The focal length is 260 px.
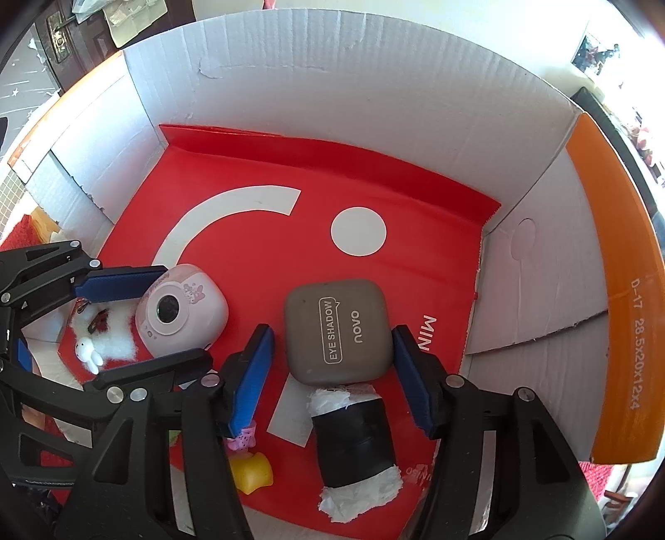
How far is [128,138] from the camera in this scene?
15.9 cm

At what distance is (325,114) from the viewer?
0.479 feet

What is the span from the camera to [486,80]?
0.085 m

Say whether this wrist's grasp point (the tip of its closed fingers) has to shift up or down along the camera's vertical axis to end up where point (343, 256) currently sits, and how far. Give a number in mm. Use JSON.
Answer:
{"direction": "up", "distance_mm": 44}

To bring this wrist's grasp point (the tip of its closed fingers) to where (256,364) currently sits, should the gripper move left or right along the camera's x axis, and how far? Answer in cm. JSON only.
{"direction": "left", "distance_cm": 3.0}

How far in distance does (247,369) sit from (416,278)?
0.385 ft

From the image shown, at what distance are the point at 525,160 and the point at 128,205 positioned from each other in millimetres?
337

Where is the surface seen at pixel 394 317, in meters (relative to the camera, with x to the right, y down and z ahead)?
(0.039, 0.030, 0.149)

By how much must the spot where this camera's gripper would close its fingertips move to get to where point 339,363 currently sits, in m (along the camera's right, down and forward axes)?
(0.003, 0.004, -0.025)

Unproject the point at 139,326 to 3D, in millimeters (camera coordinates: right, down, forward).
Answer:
(-120, 37, 126)

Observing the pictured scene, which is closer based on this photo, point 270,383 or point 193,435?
point 193,435

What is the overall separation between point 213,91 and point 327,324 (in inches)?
7.13

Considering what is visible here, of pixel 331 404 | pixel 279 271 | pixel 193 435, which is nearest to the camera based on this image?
pixel 193 435

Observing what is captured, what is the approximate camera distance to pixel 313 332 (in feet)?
0.368

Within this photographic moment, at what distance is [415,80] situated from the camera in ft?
0.343

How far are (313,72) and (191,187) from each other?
146 millimetres

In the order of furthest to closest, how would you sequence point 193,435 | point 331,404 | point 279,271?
point 279,271 > point 331,404 > point 193,435

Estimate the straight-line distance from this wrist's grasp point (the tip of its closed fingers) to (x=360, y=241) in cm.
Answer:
6.8

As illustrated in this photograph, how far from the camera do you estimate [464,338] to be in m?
0.145

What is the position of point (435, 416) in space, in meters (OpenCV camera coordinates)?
(0.031, 0.044, 0.062)

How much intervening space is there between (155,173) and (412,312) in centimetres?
26.7

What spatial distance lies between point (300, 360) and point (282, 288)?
0.063 metres

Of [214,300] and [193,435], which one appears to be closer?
[193,435]

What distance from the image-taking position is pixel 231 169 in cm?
20.1

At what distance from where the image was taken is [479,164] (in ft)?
0.435

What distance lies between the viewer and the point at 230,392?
0.226 feet
